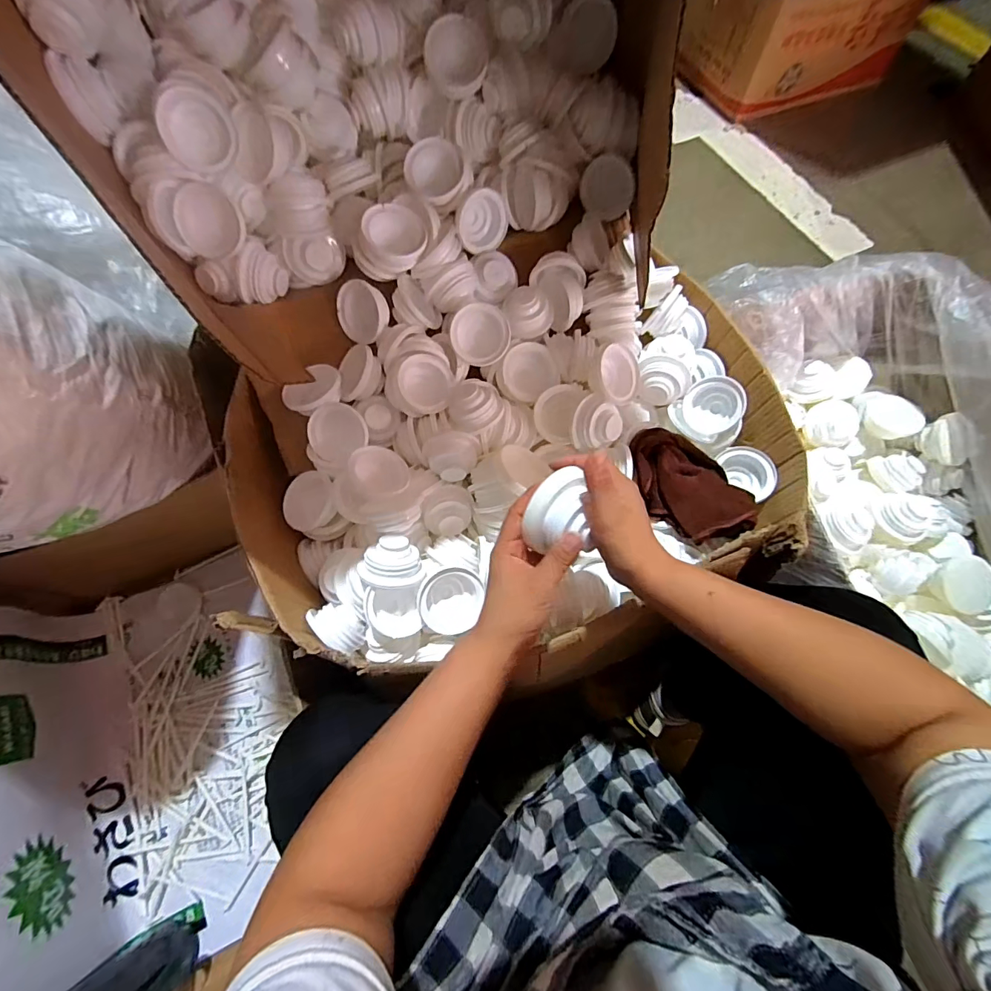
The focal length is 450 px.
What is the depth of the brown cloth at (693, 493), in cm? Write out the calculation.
Edge pixels: (632, 437), (750, 529)
Real span ≈ 18.0 cm
Span in the image = √((750 − 632)² + (529 − 437)²) = 150 px
Depth = focal length × real span / span in the image = 450 × 18.0 / 150 = 54.0 cm
